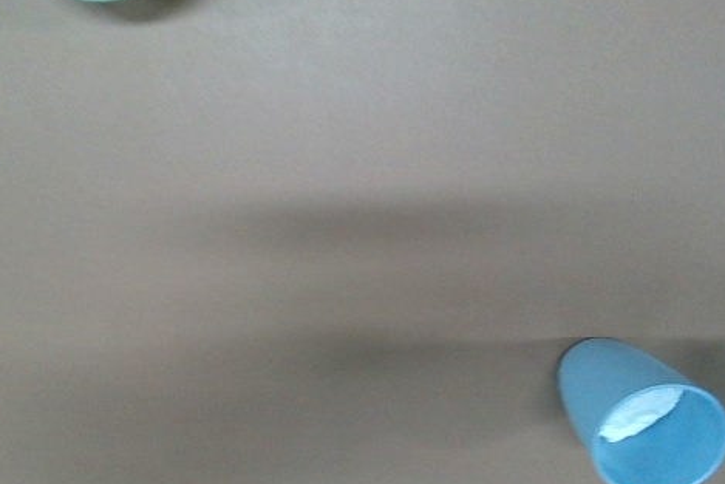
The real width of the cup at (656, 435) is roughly 0.08 m.
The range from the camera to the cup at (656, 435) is 0.40 m.
